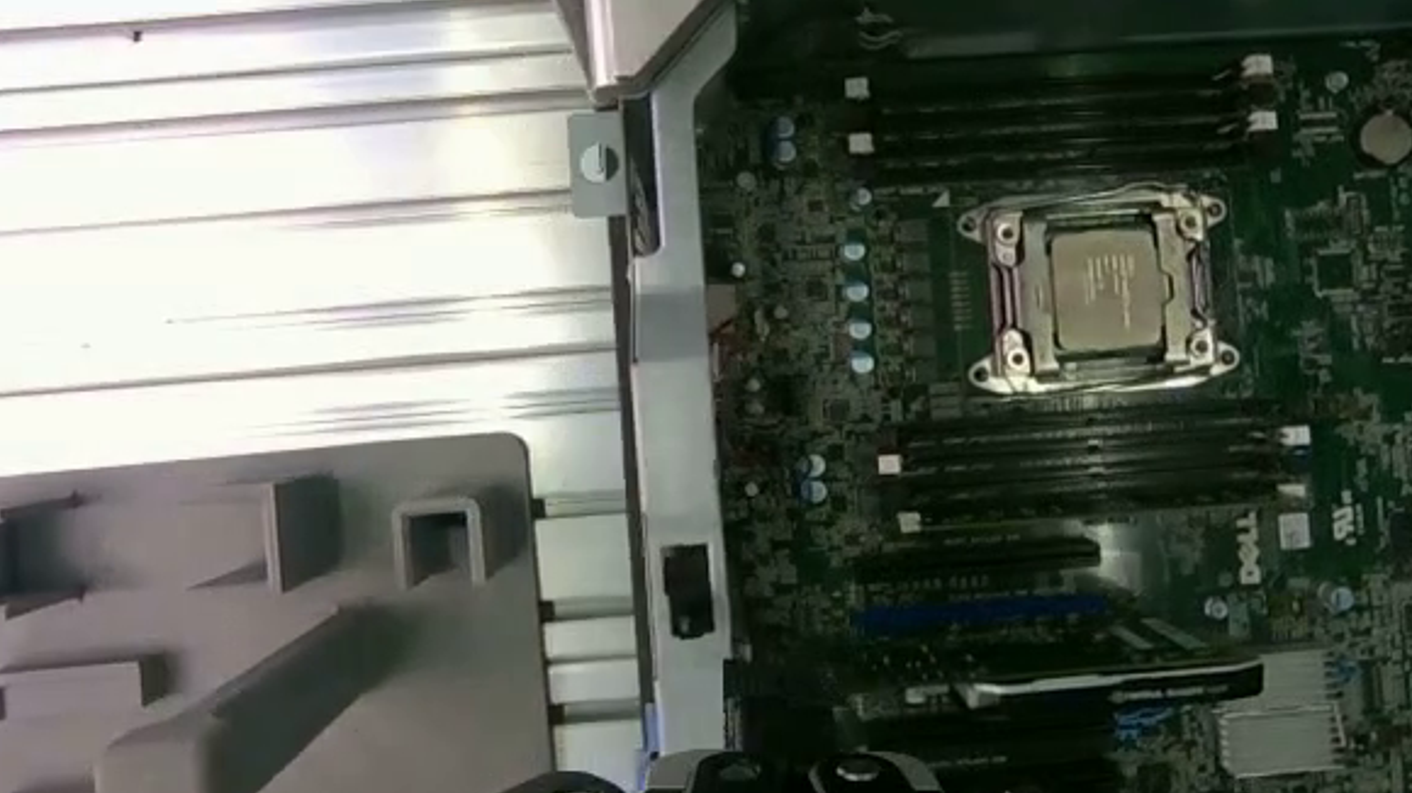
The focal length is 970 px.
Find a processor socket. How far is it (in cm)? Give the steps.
Pixel: (1099, 276)
Edges: (991, 297), (1207, 283)
Span in the image = sqrt((1207 - 991)^2 + (297 - 283)^2) = 216 px
Real span ≈ 8.2 cm
Depth = focal length * real span / span in the image = 970 * 8.2 / 216 = 36.8 cm
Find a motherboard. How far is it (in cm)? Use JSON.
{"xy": [1094, 383], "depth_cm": 35.7}
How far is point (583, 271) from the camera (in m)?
0.376
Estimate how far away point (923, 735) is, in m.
0.353
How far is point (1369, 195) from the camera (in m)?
0.365
